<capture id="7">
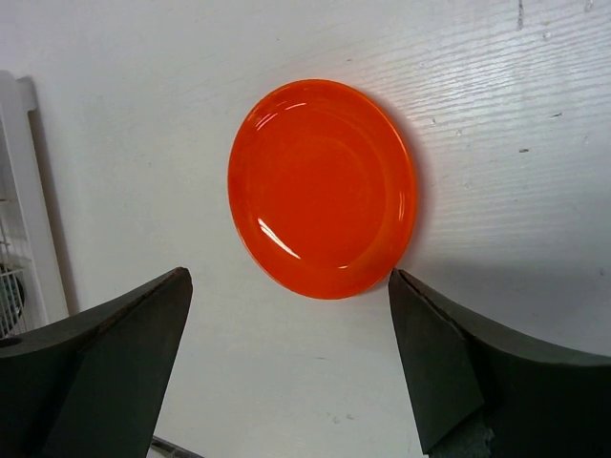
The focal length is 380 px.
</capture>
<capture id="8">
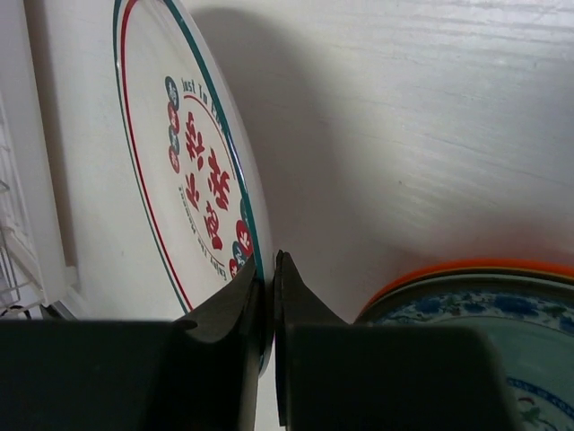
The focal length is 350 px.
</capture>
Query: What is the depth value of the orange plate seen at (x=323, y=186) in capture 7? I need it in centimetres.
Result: 26.0 centimeters
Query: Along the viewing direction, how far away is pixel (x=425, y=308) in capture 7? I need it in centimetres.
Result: 10.4 centimeters
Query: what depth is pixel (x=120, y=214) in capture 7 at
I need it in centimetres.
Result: 42.3 centimeters
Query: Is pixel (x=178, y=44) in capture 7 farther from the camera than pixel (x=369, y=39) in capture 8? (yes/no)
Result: yes
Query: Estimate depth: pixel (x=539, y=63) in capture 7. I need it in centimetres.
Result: 18.6 centimeters
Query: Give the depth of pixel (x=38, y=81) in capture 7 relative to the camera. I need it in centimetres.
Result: 45.7 centimeters
